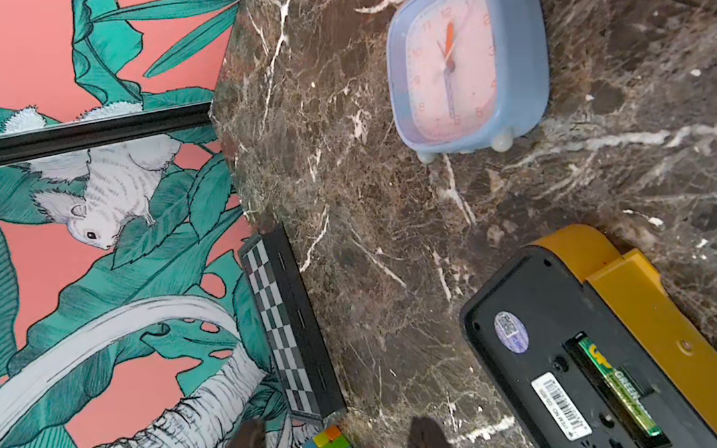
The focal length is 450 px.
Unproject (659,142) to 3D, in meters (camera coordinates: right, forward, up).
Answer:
(0.140, 0.217, 0.036)

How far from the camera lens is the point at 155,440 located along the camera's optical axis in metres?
0.653

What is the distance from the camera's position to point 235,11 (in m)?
0.612

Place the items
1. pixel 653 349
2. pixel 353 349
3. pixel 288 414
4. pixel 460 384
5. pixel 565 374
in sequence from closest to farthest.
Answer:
pixel 653 349
pixel 565 374
pixel 460 384
pixel 353 349
pixel 288 414

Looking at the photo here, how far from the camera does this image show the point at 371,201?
42.6 centimetres

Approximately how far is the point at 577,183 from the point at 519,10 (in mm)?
94

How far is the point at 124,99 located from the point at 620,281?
2.372ft

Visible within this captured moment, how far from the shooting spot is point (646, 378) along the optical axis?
221 millimetres

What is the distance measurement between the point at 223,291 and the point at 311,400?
25.0 cm

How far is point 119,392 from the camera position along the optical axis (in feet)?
2.134

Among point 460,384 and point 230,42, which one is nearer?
point 460,384

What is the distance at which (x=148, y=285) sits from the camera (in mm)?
705

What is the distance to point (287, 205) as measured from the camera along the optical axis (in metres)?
0.591

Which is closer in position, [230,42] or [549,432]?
[549,432]

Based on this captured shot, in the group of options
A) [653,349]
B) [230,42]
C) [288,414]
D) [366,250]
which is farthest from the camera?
[288,414]

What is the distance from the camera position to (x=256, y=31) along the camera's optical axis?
0.533 meters

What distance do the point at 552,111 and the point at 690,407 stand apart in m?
0.142

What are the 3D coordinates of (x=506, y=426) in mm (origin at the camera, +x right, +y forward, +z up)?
(110, 361, -140)

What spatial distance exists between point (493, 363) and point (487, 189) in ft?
0.341

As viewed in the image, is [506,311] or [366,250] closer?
[506,311]

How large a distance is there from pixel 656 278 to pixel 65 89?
2.366 ft

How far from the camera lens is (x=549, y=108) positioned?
25.6 cm

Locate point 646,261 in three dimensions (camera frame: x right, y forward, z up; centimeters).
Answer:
(14.3, 23.7, -1.6)
